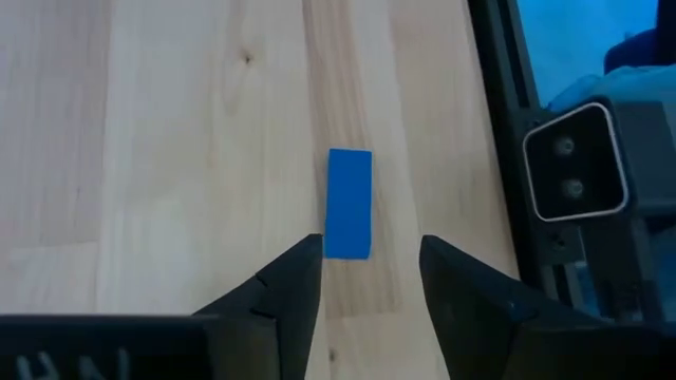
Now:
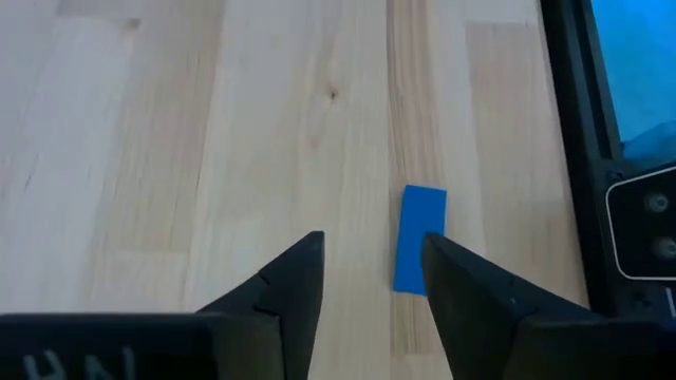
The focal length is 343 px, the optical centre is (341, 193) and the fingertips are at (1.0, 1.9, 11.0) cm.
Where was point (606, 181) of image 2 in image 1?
[524, 129]
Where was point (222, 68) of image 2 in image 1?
[115, 34]
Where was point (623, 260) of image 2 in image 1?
[540, 204]
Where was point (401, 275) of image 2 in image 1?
[331, 242]
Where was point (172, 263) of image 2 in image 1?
[80, 255]
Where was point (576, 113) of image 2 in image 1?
[495, 66]
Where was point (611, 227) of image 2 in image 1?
[528, 174]
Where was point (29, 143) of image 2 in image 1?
out of view
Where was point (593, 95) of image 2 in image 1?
[511, 50]
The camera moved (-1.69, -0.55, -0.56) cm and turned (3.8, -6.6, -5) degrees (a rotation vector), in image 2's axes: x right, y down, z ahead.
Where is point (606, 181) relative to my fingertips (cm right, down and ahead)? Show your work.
Same point in image 1: (524, 129)
Lens distortion: small, but there's too little parallax to triangulate reliably
Estimated depth ~ 17.1 cm
Right of the camera ~ 13.4 cm
Down from the camera ~ -0.6 cm
From the fingertips = (right, down, depth) - fingertips = (13.4, -0.6, 17.1) - (1.0, 1.9, 11.0) = (12.4, -2.5, 6.1) cm
Between the fingers? no
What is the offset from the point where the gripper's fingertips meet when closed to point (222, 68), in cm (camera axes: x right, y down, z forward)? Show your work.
Same point in image 1: (115, 34)
Lens distortion: small
Without the rotation = (115, 34) rotated by (-3.8, 6.6, 5) degrees = (185, 54)
Shift in x = 185 - 222 = -37 px
Pixels from centre = 185 - 341 = -156 px
Depth = (focal length * move right - pixels from centre * move ahead) / shift = (343 * (-1.69) - (-156) * (-0.56)) / (-37) = (-579.67 - 87.36) / (-37) = -667.03 / (-37) = 18.0 cm
Right of the camera = (x - centre x) * depth / focal length = (222 - 341) * 18.0 / 343 = -6.2 cm
Down from the camera = (y - centre y) * depth / focal length = (68 - 193) * 18.0 / 343 = -6.6 cm
From the fingertips = (right, down, depth) - fingertips = (-6.2, -6.6, 18.0) - (1.0, 1.9, 11.0) = (-7.2, -8.5, 7.0) cm
Between the fingers? no
